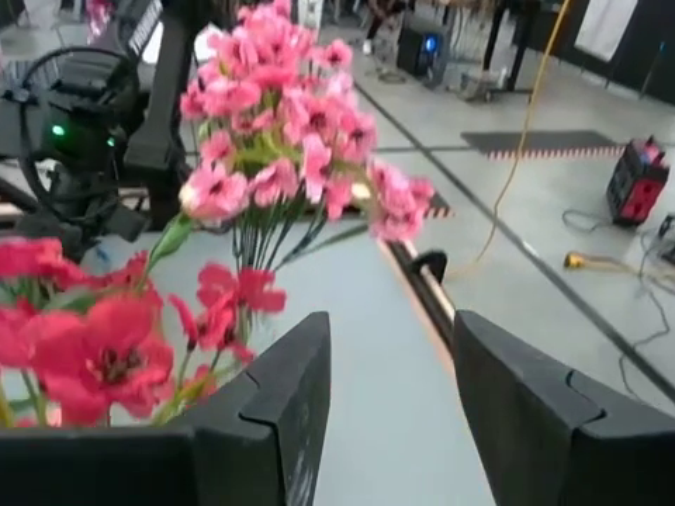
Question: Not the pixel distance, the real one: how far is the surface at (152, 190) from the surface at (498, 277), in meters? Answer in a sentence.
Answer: The 3D distance between the surface at (152, 190) and the surface at (498, 277) comes to 1.9 metres.

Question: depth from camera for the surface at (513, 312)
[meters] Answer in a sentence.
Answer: The z-distance from the camera to the surface at (513, 312) is 2.0 metres.

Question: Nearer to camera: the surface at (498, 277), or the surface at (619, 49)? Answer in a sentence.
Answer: In this photo, of the surface at (498, 277) and the surface at (619, 49), the one closer to the camera is the surface at (498, 277).

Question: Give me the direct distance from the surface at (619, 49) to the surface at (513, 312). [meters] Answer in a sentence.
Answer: The real-world distance between the surface at (619, 49) and the surface at (513, 312) is approximately 4.8 metres.

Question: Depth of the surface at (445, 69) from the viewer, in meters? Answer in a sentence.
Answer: The camera sees the surface at (445, 69) at a depth of 4.9 metres.

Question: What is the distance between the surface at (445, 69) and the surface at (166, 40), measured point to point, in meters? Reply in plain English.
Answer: Straight-line distance, the surface at (445, 69) to the surface at (166, 40): 4.7 metres.

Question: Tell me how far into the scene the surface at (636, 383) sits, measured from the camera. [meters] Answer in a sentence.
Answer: The image puts the surface at (636, 383) at a depth of 1.7 metres.

